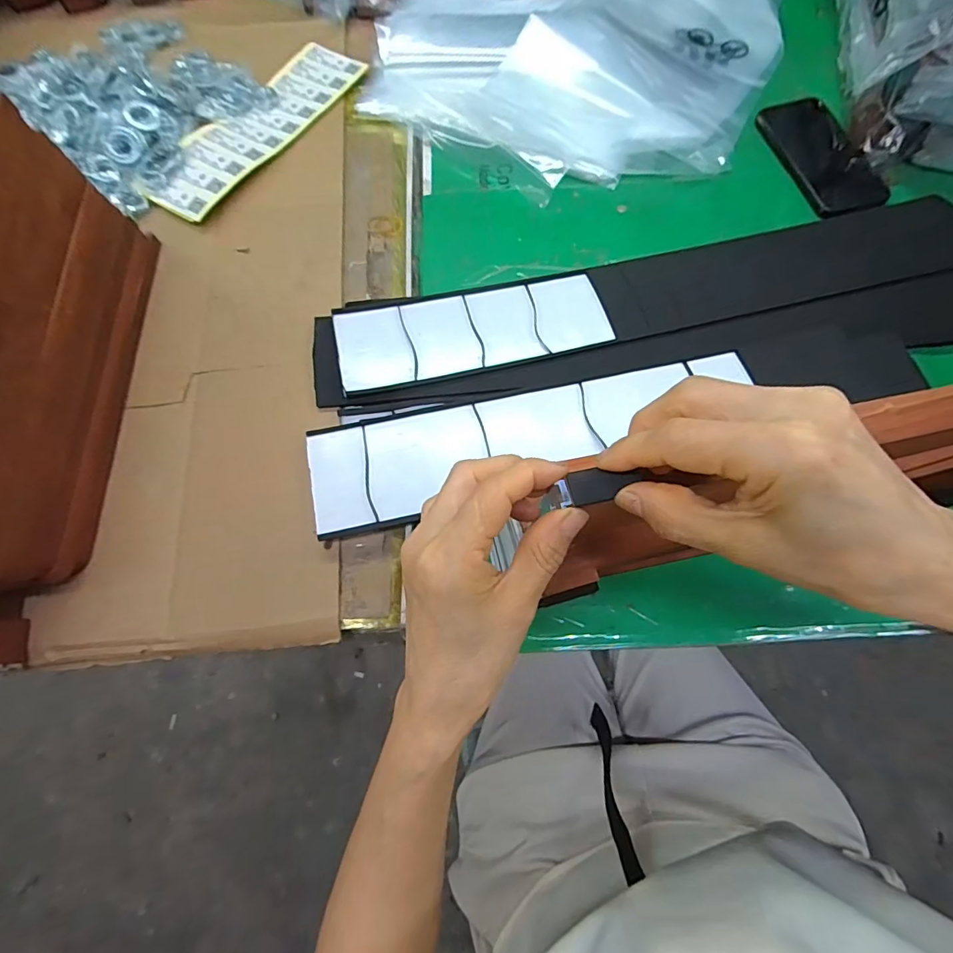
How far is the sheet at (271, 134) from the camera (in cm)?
56.6
